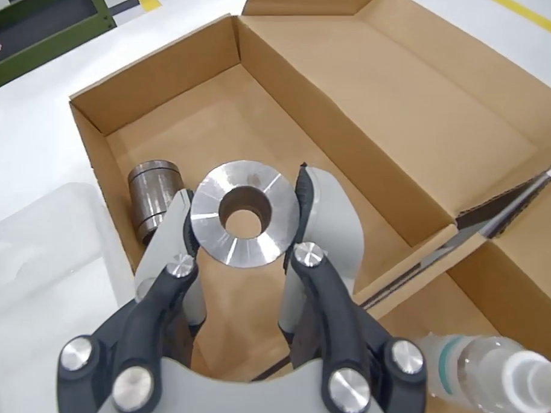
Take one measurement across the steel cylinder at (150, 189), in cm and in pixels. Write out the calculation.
Actual span ≈ 6.4 cm
Edge pixels: (131, 220), (168, 161)
Span in the image = sqrt((168 - 131)^2 + (220 - 161)^2) = 70 px
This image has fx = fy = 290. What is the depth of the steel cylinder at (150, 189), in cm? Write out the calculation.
Depth = focal length * actual span / span in the image = 290 * 6.4 / 70 = 26.5 cm
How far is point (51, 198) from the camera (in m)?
0.214
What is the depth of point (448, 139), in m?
0.250
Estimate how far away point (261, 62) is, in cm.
33.5
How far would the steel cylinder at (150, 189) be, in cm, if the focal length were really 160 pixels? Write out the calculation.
Depth = focal length * actual span / span in the image = 160 * 6.4 / 70 = 14.6 cm
